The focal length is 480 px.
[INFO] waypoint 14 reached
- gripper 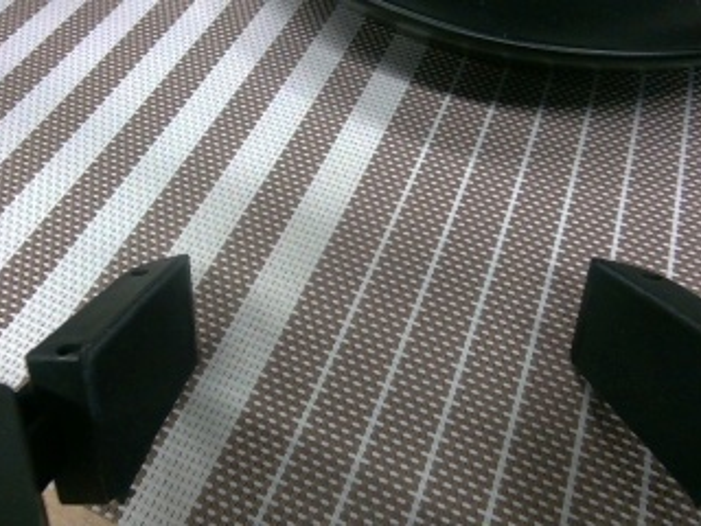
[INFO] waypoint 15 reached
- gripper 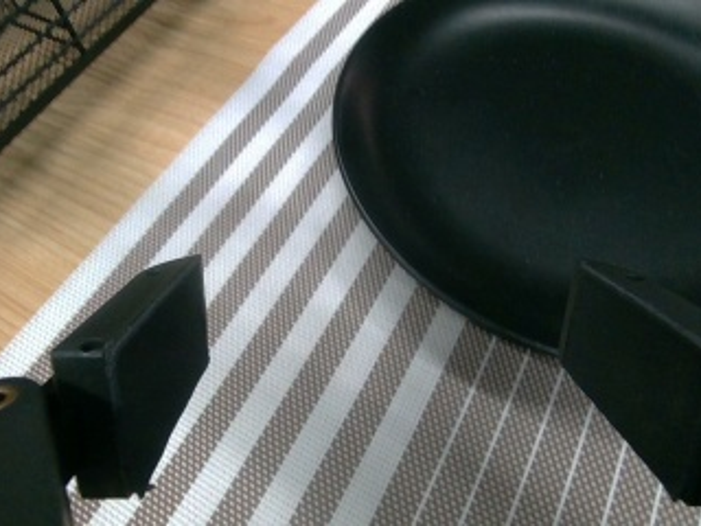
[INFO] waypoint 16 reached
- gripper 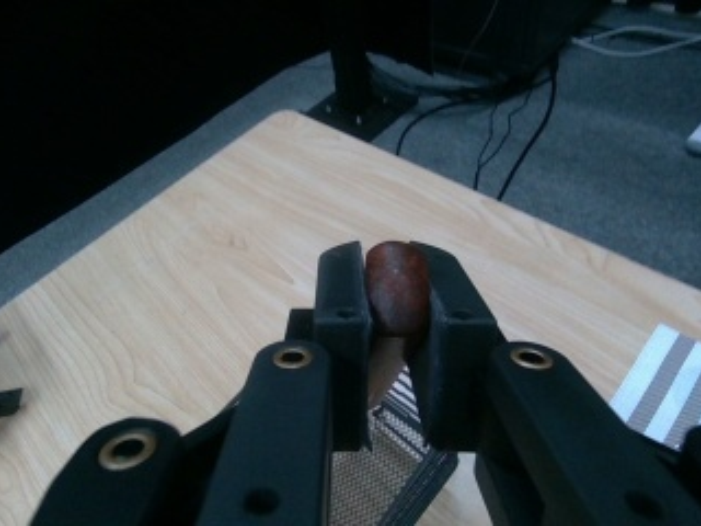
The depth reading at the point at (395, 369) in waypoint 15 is 173 mm.
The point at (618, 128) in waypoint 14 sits 133 mm from the camera.
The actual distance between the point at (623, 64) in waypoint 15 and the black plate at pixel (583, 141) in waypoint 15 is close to 55 mm.
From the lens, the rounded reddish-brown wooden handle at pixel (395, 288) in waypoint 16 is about 88 mm away.
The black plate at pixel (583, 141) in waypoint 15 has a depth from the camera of 212 mm.
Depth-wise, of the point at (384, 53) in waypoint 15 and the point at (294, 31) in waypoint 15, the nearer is the point at (384, 53) in waypoint 15.
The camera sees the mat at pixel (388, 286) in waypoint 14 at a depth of 109 mm.
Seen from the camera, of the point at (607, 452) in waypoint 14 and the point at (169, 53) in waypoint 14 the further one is the point at (169, 53) in waypoint 14.
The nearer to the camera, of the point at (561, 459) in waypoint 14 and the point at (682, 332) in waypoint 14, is the point at (682, 332) in waypoint 14.
